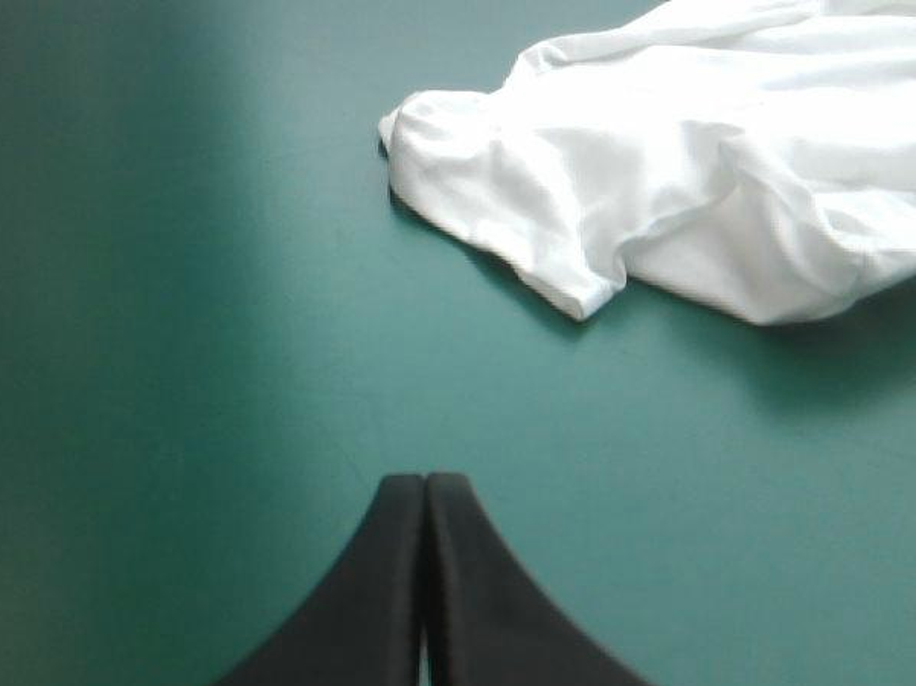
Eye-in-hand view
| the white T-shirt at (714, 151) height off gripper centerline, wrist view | Up: 0.032 m. |
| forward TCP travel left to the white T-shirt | 0.196 m. |
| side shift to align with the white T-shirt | Right: 0.113 m. |
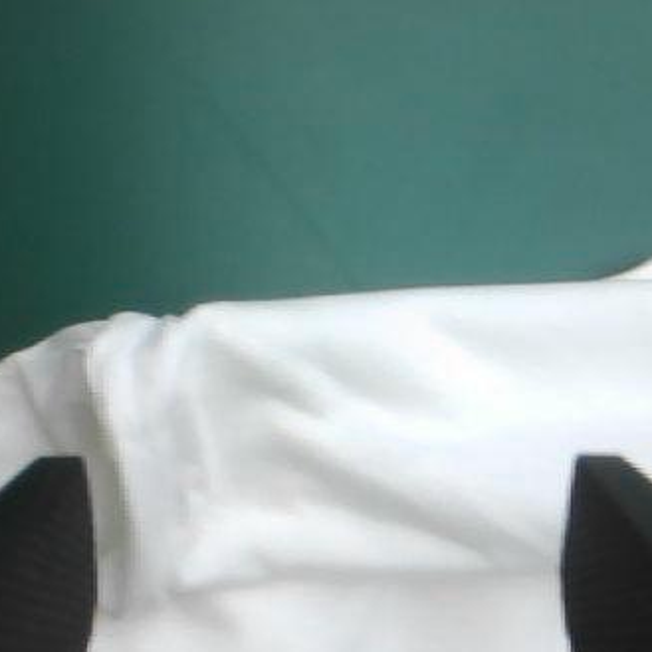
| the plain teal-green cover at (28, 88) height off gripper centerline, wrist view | Up: 0.020 m. |
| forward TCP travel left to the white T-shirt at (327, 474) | 0.133 m. |
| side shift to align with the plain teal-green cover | Left: 0.085 m. |
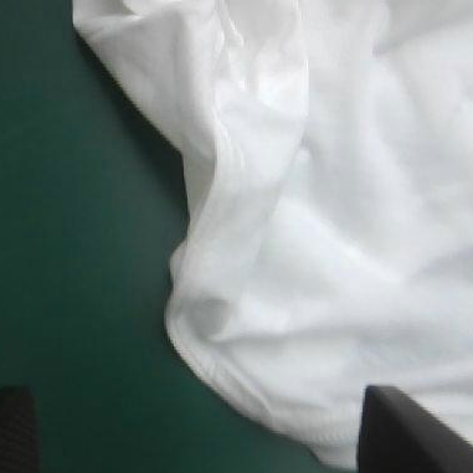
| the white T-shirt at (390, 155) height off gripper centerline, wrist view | Up: 0.029 m. |
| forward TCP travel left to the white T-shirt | 0.130 m. |
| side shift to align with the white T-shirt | Right: 0.073 m. |
